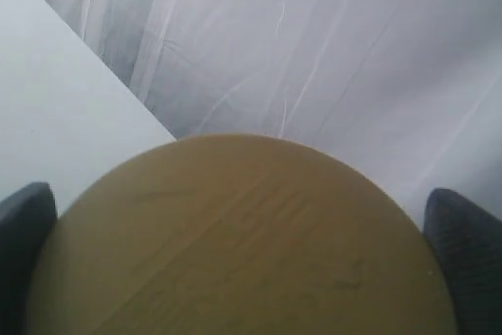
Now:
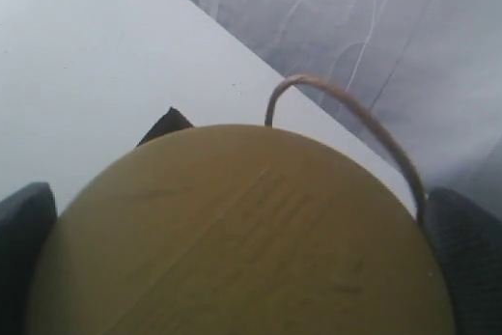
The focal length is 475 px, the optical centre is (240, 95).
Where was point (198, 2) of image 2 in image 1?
[129, 84]
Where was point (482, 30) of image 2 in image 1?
[367, 145]
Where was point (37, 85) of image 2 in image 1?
out of view
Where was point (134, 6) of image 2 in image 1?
[69, 83]
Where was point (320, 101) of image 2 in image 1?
hidden
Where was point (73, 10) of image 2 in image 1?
[9, 80]
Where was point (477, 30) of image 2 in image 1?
[363, 144]
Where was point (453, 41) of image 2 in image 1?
[345, 151]
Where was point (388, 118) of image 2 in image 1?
hidden
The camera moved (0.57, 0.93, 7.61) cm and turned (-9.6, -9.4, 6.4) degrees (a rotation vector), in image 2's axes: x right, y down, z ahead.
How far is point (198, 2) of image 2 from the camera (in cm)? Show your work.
Same point in image 1: (129, 84)
Lens distortion: small
Corrected for the turn = (129, 84) rotated by (9.6, 9.4, -6.4) degrees = (203, 13)
Disparity in y = 13 − 2 = 11 px
Pixels from centre = 13 − 95 = -82 px
Depth = (focal length × move down − pixels from centre × move ahead) ÷ disparity = (475 × 0.93 − (-82) × 7.61) ÷ 11 = (441.75 − (-624.02)) ÷ 11 = 1065.77 ÷ 11 = 96.9 cm
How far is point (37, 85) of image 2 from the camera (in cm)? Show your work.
Same point in image 1: out of view, so can't triangulate
Depth by eye ≈ 60.5 cm
